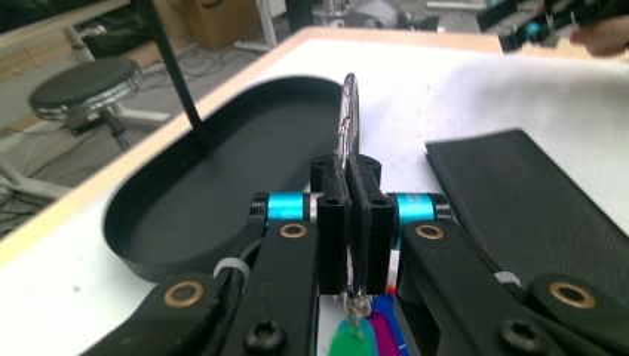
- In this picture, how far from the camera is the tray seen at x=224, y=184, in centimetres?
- Approx. 33.0 centimetres
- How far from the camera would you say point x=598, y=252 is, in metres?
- Approx. 0.202 metres
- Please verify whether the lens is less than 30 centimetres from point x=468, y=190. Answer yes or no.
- Yes
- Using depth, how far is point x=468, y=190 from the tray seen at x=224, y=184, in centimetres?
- Approx. 22.6 centimetres
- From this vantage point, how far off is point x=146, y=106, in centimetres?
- Approx. 192.6 centimetres
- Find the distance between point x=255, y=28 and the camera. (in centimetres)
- Approx. 247.9 centimetres
